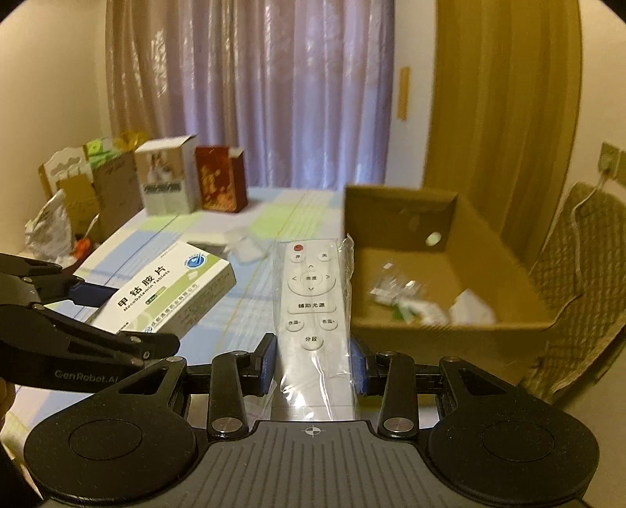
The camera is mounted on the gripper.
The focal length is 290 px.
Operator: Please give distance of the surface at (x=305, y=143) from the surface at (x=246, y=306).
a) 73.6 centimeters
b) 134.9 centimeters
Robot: b)
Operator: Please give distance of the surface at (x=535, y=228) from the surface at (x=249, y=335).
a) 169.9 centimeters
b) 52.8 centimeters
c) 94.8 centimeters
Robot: c)
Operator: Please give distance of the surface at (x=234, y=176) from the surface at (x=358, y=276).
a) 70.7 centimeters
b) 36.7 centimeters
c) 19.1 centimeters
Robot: b)
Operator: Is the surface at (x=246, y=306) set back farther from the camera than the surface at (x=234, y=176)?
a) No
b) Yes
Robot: a)
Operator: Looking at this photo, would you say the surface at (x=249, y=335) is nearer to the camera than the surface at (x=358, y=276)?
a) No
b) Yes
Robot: b)
